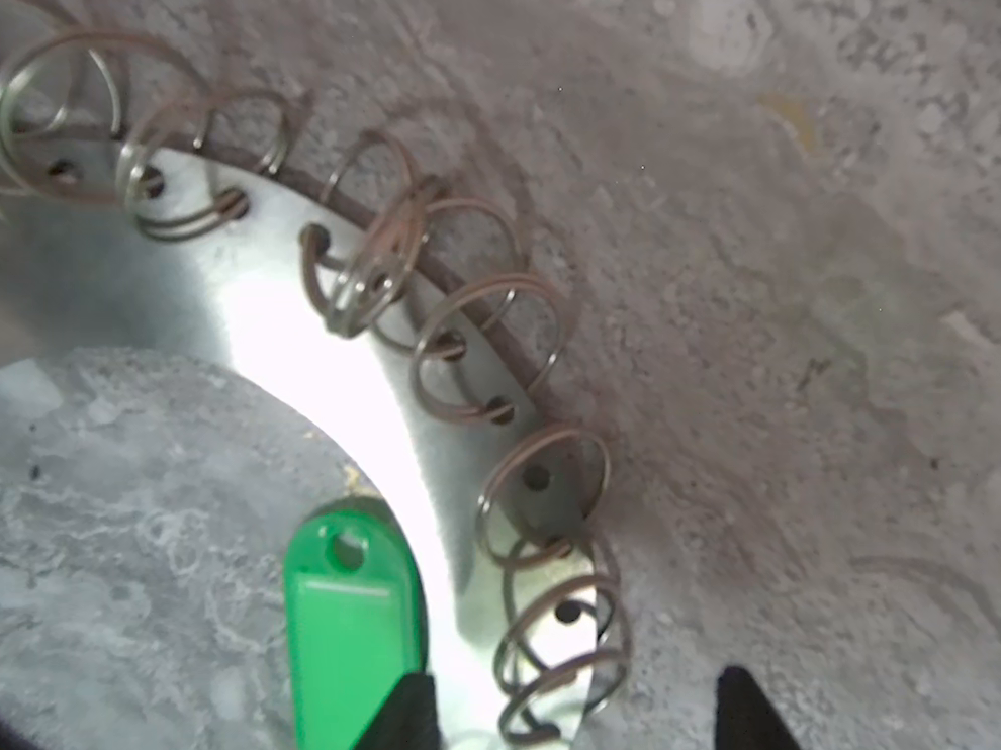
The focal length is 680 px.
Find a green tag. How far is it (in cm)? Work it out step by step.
Location: (353, 594)
Edge pixels: (288, 645), (423, 635)
Apparent size = √((423 - 288)² + (645 - 635)²) = 135 px
True size ≈ 2.2 cm
Distance from the camera = focal length × true size / apparent size = 680 × 2.2 / 135 = 11.1 cm
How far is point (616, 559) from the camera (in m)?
0.111
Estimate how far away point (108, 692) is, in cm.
11.9
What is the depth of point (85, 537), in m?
0.110
